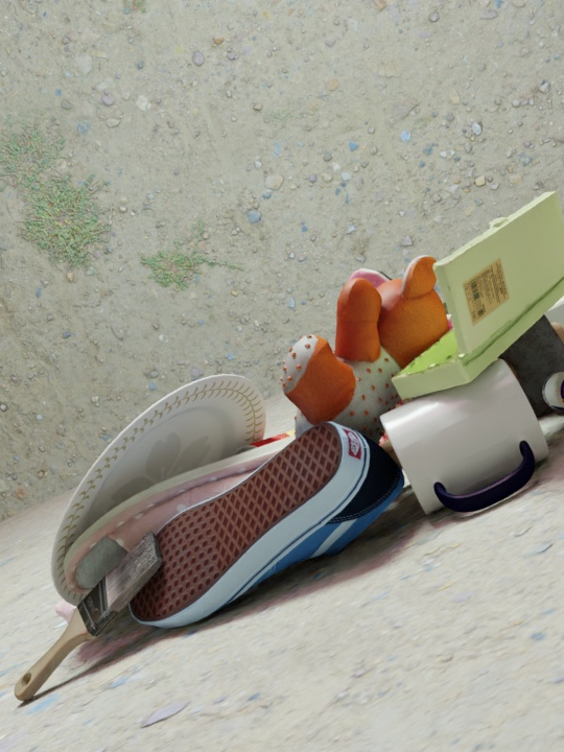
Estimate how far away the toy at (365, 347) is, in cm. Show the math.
Opposite edges: (414, 259), (304, 431)
Actual size across the line of sight ≈ 16.0 cm
Size in the image = √((414 − 304)² + (431 − 259)²) = 204 px
Focal length ≈ 960 px
Distance = focal length × actual size ÷ size in the image = 960 × 16.0 ÷ 204 = 75.3 cm
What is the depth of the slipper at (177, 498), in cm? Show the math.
Opposite edges: (63, 599), (286, 433)
Actual size across the line of sight ≈ 23.4 cm
Size in the image = √((286 − 63)² + (599 − 433)²) = 278 px
Distance = focal length × actual size ÷ size in the image = 960 × 23.4 ÷ 278 = 80.8 cm
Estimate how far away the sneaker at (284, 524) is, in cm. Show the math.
Opposite edges: (131, 614), (384, 451)
Actual size across the line of sight ≈ 22.3 cm
Size in the image = √((384 − 131)² + (614 − 451)²) = 301 px
Distance = focal length × actual size ÷ size in the image = 960 × 22.3 ÷ 301 = 71.1 cm
